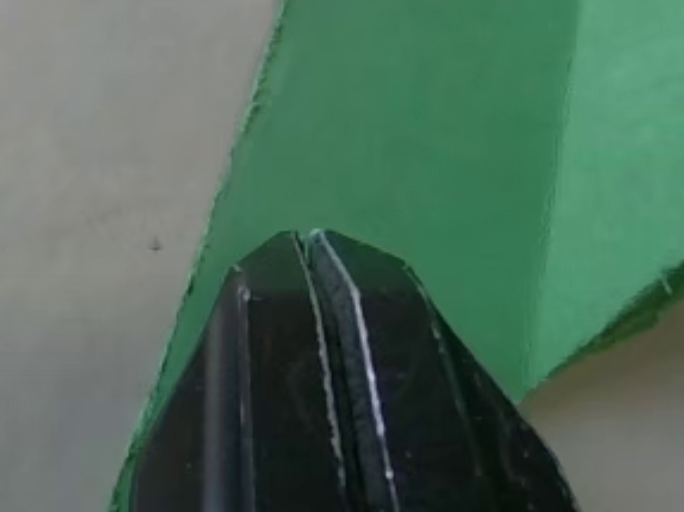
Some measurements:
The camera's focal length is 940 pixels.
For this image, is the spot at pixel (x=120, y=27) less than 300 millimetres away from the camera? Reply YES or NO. YES
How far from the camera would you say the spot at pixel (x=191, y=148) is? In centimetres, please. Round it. Roughly 11 centimetres from the viewpoint.
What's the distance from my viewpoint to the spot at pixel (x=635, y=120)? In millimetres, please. It's roughly 111 millimetres from the lens.
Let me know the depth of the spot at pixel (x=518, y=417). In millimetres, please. Approximately 71 millimetres.
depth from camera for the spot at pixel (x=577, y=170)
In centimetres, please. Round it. I'd say 11 centimetres.
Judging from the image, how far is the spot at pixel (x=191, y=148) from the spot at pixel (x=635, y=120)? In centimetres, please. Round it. Just about 5 centimetres.
